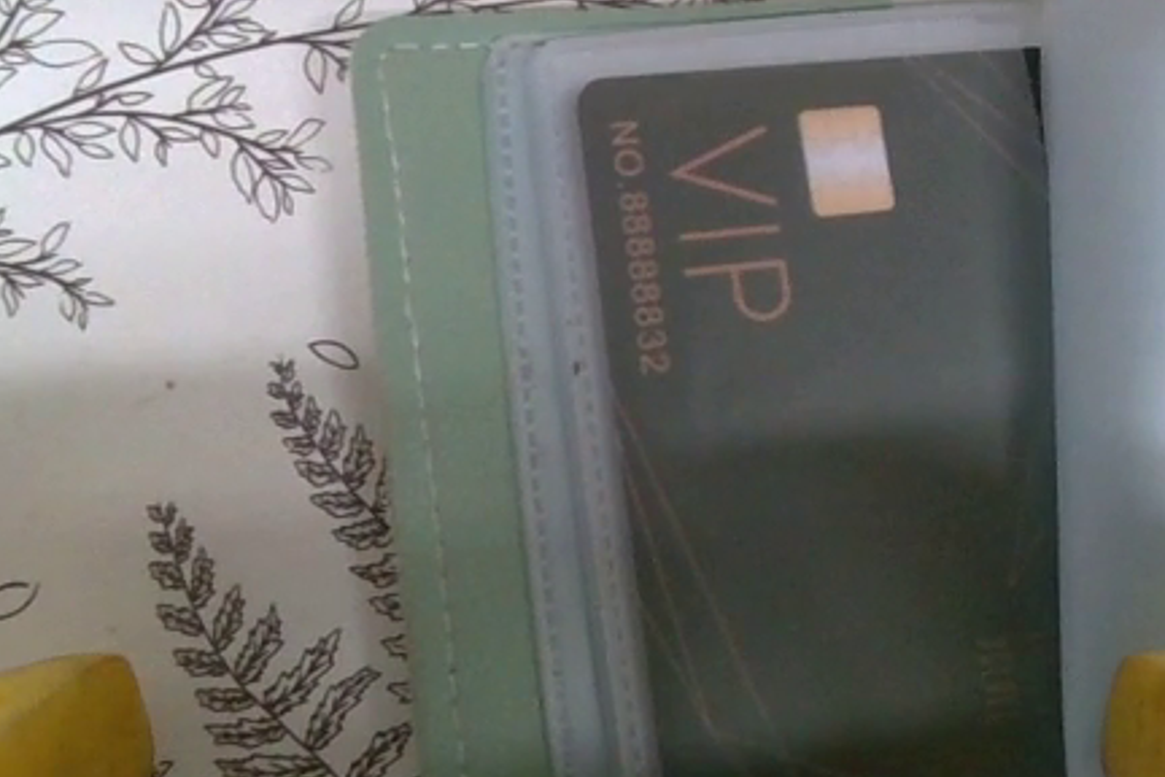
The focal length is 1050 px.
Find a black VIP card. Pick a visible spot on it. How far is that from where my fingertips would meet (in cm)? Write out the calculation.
Where the fingertips would meet: pixel (665, 696), depth ≈ 9.4 cm
Black VIP card: pixel (826, 257), depth ≈ 10.3 cm
Forward = object depth − fingertip depth = 10.3 − 9.4 = 0.9 cm
Right of the fingertips ≈ 1.6 cm
Down from the fingertips ≈ -4.0 cm
Distance = √(forward² + right² + down²) = √(0.9² + 1.6² + (-4.0)²) = 4.4 cm
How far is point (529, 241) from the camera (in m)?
0.101
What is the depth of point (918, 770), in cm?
9.5
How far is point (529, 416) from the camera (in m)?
0.099
